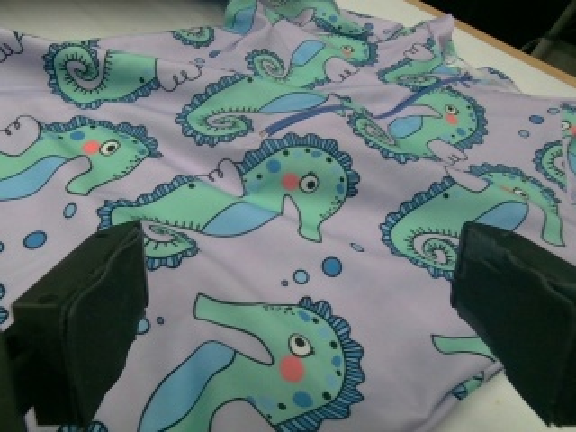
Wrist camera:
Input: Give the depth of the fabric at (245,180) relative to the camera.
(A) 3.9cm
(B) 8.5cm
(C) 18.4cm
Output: (C) 18.4cm
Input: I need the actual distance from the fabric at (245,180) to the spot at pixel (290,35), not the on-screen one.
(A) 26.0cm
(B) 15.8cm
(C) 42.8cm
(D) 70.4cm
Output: (B) 15.8cm
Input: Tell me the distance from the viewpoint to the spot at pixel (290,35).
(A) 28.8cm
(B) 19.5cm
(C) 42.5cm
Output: (A) 28.8cm
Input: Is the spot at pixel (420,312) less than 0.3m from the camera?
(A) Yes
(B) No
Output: (A) Yes
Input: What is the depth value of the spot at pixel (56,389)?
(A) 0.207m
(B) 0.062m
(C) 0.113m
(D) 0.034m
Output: (B) 0.062m
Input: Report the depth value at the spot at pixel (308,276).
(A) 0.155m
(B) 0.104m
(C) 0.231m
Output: (A) 0.155m
